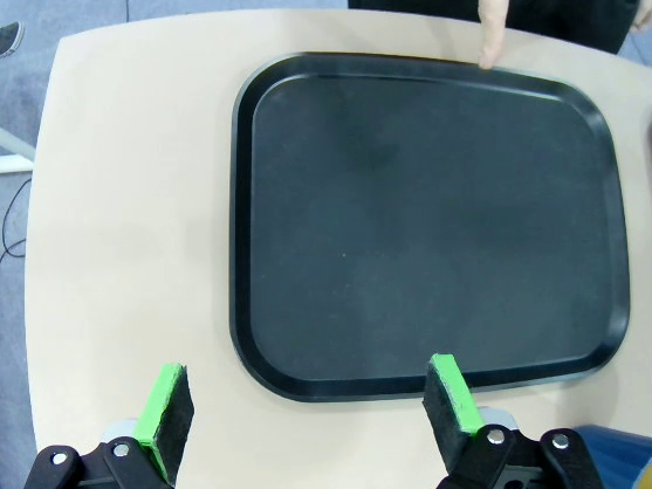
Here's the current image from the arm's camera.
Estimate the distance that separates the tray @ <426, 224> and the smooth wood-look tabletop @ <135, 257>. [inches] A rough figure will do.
9
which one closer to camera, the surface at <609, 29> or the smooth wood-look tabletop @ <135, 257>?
smooth wood-look tabletop @ <135, 257>
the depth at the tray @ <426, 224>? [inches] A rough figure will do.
13
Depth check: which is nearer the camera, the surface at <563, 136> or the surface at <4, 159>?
surface at <563, 136>
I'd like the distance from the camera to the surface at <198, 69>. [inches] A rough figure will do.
13
